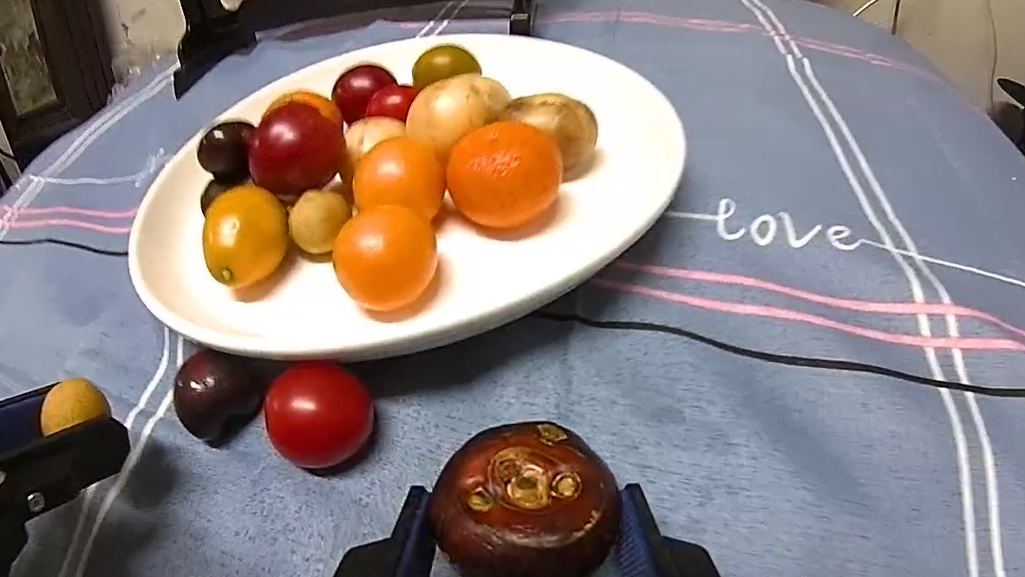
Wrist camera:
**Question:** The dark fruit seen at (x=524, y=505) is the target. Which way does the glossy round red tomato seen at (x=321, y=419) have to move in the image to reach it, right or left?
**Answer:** Right

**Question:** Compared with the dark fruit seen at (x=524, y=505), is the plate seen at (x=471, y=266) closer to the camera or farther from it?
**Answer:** Farther

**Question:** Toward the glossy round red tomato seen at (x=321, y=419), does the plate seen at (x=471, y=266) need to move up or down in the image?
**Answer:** Down

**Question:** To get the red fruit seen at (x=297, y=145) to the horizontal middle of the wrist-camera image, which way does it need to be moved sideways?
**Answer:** Right

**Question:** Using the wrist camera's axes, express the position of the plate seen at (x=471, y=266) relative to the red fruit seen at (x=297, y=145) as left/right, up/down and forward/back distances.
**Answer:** Right 0.069 metres, then down 0.050 metres, then forward 0.014 metres

